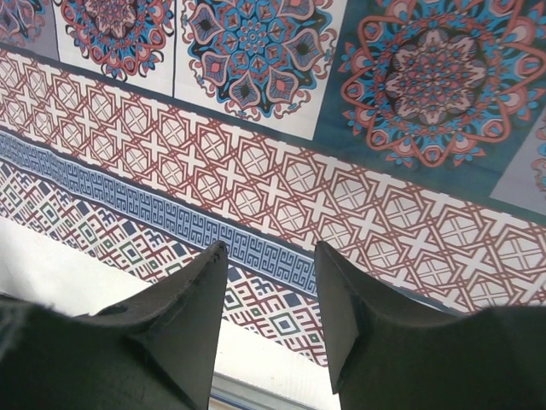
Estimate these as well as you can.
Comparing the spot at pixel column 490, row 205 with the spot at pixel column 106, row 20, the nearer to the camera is the spot at pixel column 490, row 205.
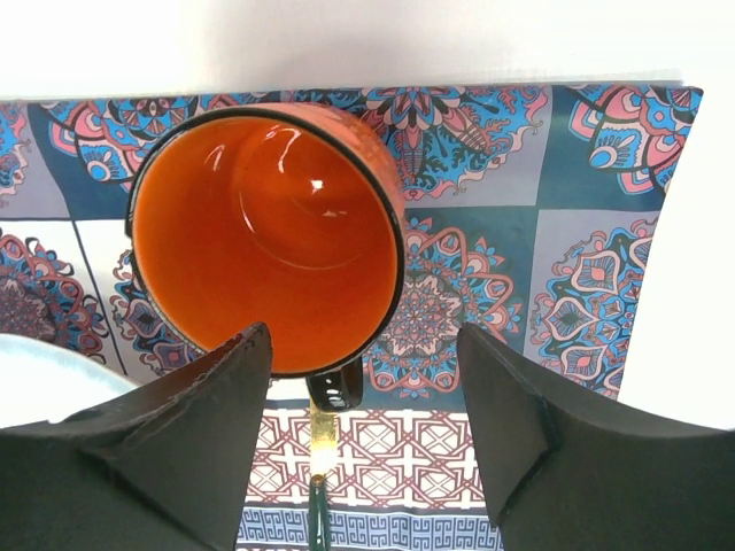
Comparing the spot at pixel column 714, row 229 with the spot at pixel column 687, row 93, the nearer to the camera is the spot at pixel column 687, row 93.
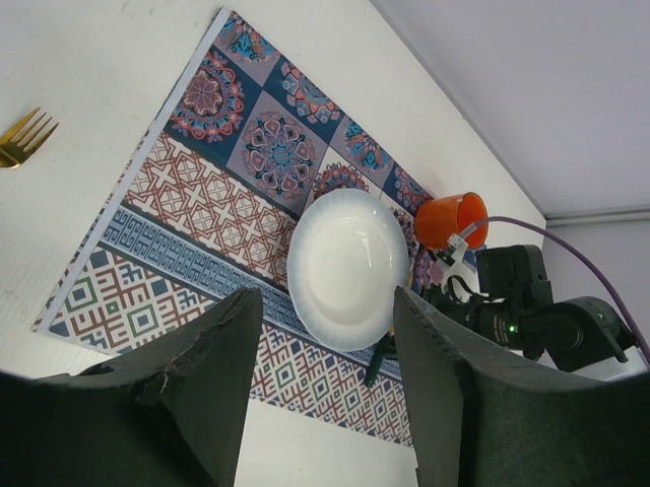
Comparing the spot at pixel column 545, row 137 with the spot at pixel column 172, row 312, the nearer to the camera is the spot at pixel column 172, row 312.
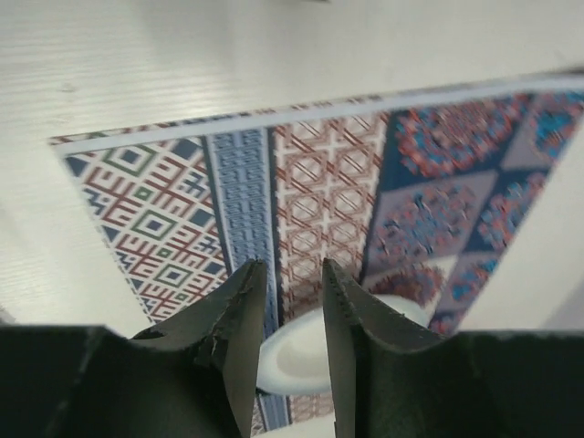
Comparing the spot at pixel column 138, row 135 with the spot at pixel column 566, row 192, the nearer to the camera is the spot at pixel column 138, row 135.
